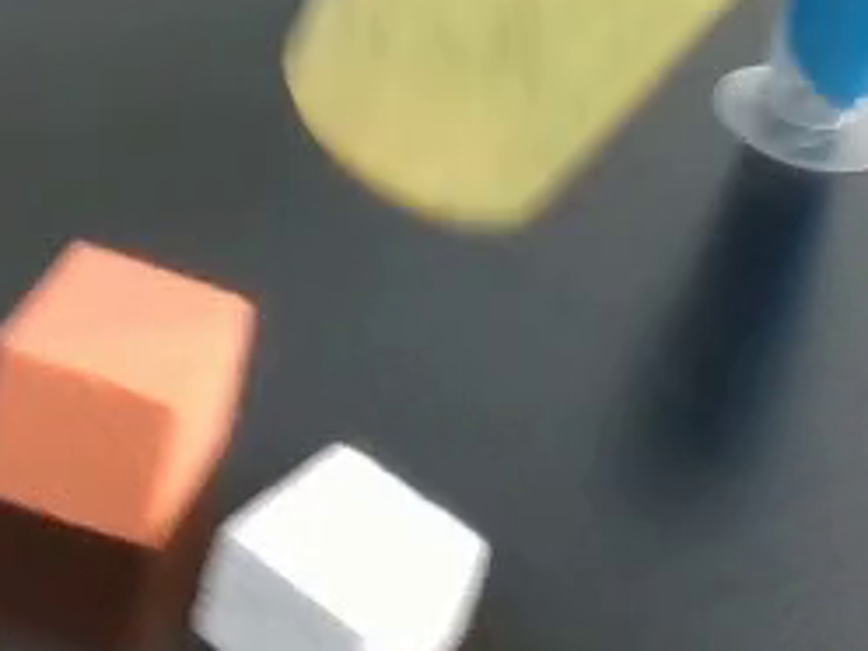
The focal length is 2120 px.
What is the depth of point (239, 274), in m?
0.49
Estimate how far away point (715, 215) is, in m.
0.56
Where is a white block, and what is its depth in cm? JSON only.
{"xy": [341, 586], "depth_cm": 37.0}
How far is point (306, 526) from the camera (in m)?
0.38
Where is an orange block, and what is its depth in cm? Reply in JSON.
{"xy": [117, 362], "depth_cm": 39.4}
